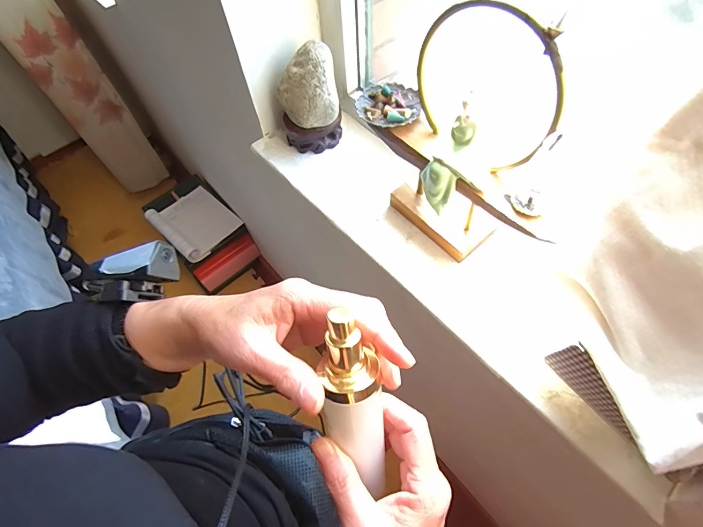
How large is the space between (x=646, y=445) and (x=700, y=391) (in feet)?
0.186

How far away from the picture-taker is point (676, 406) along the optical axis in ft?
0.918

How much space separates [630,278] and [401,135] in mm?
270

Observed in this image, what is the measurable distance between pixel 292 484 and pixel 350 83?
1.823 feet

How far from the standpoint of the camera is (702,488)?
0.317 meters

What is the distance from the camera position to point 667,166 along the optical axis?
10.77 inches

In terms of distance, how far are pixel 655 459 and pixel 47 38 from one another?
1619 mm

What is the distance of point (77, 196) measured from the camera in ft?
5.449

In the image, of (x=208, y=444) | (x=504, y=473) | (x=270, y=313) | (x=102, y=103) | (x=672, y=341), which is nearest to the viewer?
(x=270, y=313)

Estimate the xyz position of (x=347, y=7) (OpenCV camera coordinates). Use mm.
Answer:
(-5, -341, 493)

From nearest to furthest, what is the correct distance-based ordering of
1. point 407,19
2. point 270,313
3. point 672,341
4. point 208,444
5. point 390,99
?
point 270,313, point 672,341, point 208,444, point 390,99, point 407,19

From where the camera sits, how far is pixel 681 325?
279 mm

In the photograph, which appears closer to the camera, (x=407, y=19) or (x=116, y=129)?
(x=407, y=19)

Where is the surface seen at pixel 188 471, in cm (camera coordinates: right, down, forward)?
(-15.7, 20.1, 35.8)

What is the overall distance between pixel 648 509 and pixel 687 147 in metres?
0.321

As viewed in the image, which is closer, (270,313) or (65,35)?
(270,313)

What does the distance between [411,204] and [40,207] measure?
1464 mm

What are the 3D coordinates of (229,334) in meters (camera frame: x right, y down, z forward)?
(-0.076, 0.044, 0.229)

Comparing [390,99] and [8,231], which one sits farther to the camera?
[8,231]

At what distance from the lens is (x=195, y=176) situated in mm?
1429

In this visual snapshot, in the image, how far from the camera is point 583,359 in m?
0.335

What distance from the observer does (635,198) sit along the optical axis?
28.4cm

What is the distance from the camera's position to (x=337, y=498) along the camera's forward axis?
0.739ft
